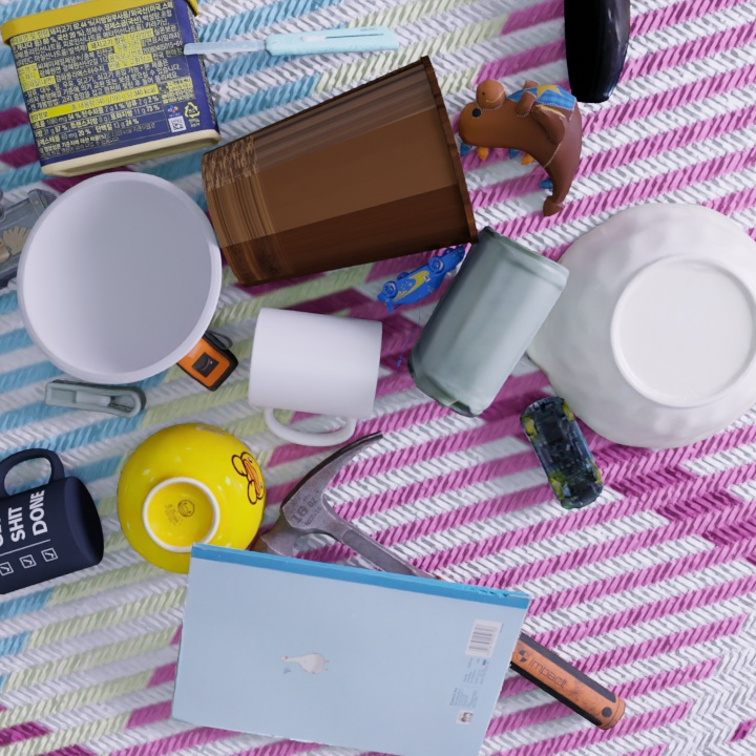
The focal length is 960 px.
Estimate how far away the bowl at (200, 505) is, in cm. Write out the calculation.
Edges: (187, 422), (187, 572)
Actual size across the view ≈ 11.4 cm
Size in pixels = 572 − 422 = 150 px
Depth = focal length × actual size / size in pixels = 960 × 11.4 / 150 = 73.0 cm
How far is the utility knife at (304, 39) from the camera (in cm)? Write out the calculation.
Edges: (183, 50), (397, 37)
Actual size across the view ≈ 15.3 cm
Size in pixels = √((397 − 183)² + (50 − 37)²) = 214 px
Depth = focal length × actual size / size in pixels = 960 × 15.3 / 214 = 68.6 cm
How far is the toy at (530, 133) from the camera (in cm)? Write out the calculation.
Edges: (545, 84), (545, 216)
Actual size across the view ≈ 9.8 cm
Size in pixels = 216 − 84 = 132 px
Depth = focal length × actual size / size in pixels = 960 × 9.8 / 132 = 71.3 cm
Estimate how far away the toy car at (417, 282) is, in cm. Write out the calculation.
Edges: (377, 299), (467, 251)
Actual size across the view ≈ 7.6 cm
Size in pixels = √((467 − 377)² + (299 − 251)²) = 102 px
Depth = focal length × actual size / size in pixels = 960 × 7.6 / 102 = 71.5 cm
